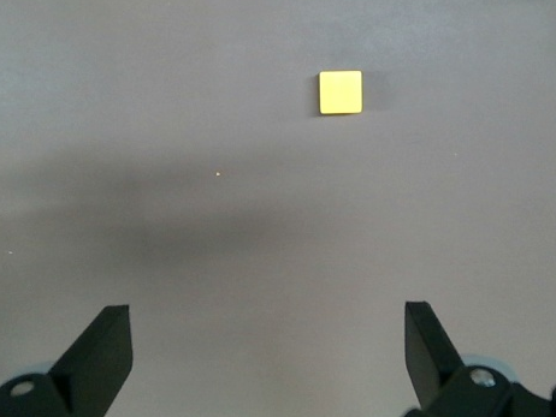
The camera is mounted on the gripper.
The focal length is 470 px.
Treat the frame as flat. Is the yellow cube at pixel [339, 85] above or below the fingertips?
above
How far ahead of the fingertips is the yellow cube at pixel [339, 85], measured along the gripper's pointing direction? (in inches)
approximately 16.0 in
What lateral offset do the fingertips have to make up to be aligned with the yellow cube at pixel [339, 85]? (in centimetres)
6.3 cm to the right
